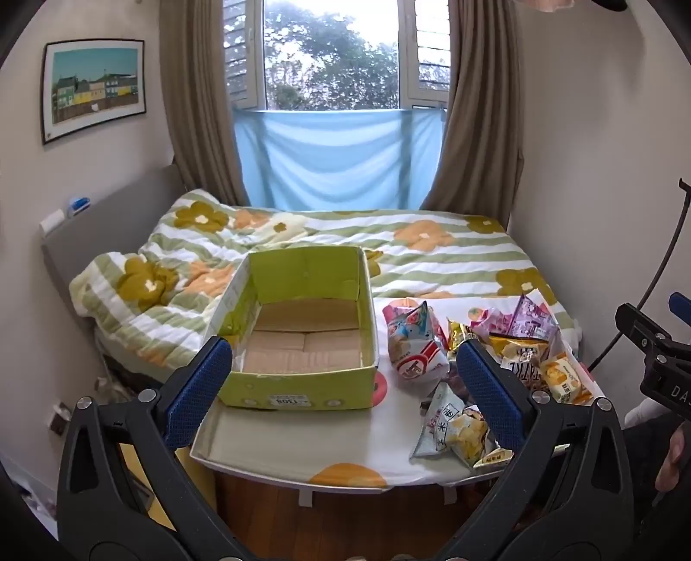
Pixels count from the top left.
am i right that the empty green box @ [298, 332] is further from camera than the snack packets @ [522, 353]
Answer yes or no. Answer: Yes.
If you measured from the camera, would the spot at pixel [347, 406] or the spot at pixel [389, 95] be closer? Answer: The spot at pixel [347, 406].
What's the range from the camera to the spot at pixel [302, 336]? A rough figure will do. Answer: 0.5 m.
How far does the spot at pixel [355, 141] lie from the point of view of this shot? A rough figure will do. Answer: 1.5 m.
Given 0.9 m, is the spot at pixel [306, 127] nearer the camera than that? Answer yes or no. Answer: No.
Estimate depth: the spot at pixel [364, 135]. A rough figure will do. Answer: 1.5 m.
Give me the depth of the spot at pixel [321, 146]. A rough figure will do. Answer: 1.6 m.
